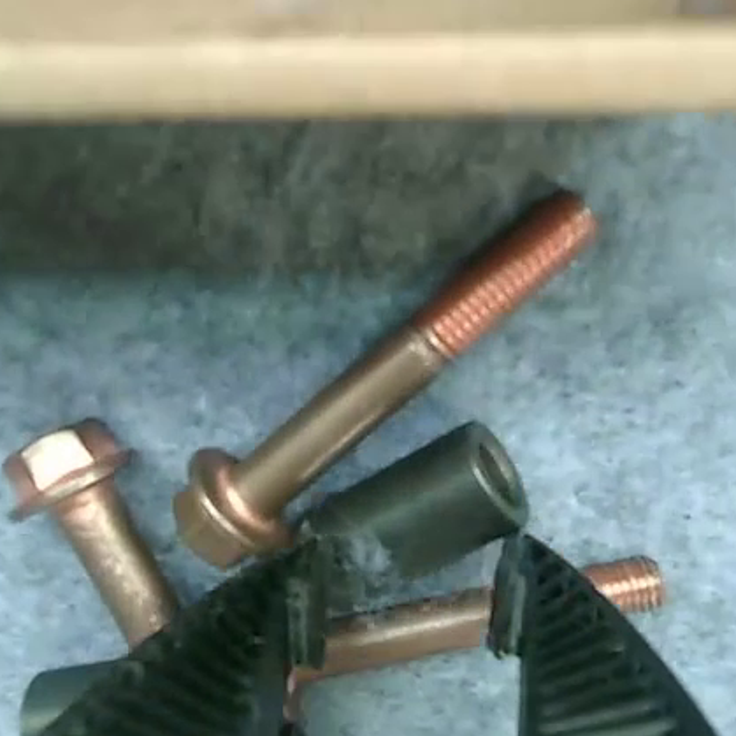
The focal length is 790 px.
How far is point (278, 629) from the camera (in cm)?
10.6
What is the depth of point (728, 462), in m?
0.13
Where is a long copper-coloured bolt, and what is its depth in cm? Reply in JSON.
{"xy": [232, 499], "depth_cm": 11.3}
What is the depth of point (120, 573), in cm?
12.1
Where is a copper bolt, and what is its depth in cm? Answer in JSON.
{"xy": [60, 473], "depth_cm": 11.2}
